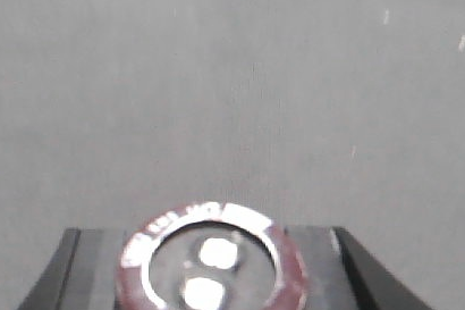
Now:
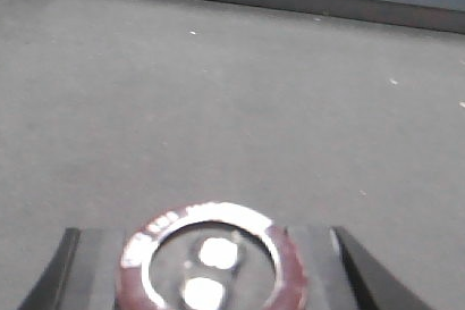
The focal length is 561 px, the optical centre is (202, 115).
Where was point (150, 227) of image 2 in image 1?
on the gripper
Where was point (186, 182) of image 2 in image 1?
[157, 145]
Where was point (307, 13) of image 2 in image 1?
out of view
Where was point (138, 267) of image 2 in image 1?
on the gripper
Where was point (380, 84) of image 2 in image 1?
[371, 21]
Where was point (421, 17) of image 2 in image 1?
out of view
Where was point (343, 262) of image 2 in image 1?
on the gripper
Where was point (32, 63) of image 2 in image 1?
out of view
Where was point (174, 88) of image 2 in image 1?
[141, 30]
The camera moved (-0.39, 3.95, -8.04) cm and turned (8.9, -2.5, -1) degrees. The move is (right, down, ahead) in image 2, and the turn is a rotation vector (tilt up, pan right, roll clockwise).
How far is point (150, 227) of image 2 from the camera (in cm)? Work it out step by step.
In image 1: it moves with the camera, so can't triangulate
Depth ≈ 10.0 cm
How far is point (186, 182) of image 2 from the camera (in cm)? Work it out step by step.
In image 1: (157, 145)
Lens distortion: small
With the camera's turn undone = (157, 145) rotated by (-8.9, 2.5, 1) degrees = (180, 233)
Parallax in y = 233 - 182 = 51 px
Pixels from centre = 233 - 115 = 118 px
Depth = (focal length * move down - pixels from centre * move ahead) / parallax = (561 * 3.95 - 118 * (-8.04)) / 51 = (2215.95 - (-948.72)) / 51 = 3164.67 / 51 = 62.1 cm
